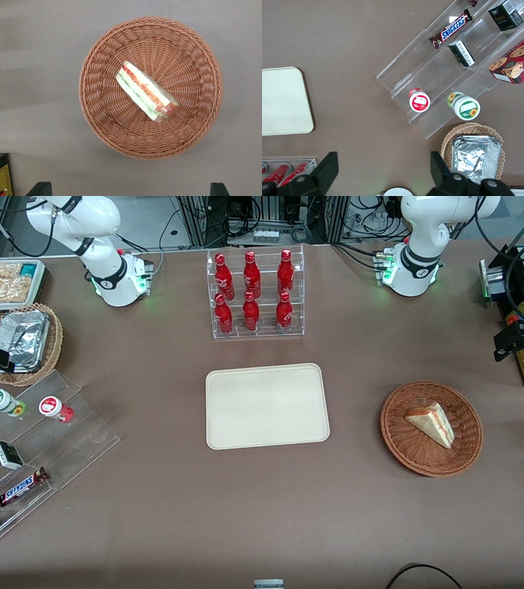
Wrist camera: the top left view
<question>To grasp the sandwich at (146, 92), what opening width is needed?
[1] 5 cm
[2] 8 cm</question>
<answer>1</answer>
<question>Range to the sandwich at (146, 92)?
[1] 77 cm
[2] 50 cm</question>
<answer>2</answer>
